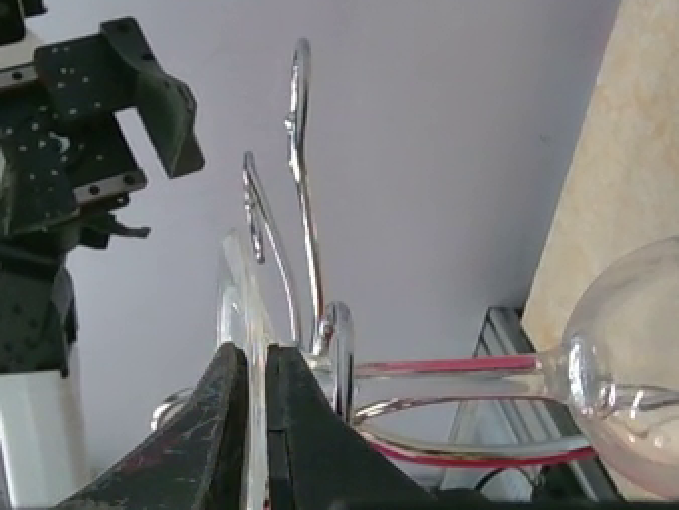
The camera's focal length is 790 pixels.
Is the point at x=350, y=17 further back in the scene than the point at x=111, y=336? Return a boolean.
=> False
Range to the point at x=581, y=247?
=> 28.9 in.
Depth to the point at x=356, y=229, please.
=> 32.6 in.
